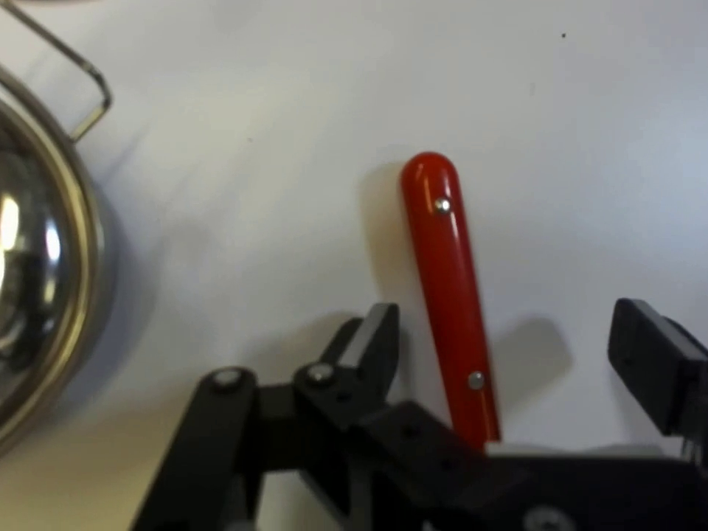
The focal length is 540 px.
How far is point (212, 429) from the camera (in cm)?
9.9
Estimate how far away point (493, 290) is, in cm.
17.5
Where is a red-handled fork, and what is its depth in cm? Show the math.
Position in the image: (448, 295)
Edge pixels: (425, 307), (479, 296)
Size in pixels = √((479 − 425)² + (307 − 296)²) = 55 px
Actual size ≈ 1.7 cm
Distance from the camera = focal length × actual size / size in pixels = 540 × 1.7 / 55 = 16.7 cm
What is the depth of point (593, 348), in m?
0.181
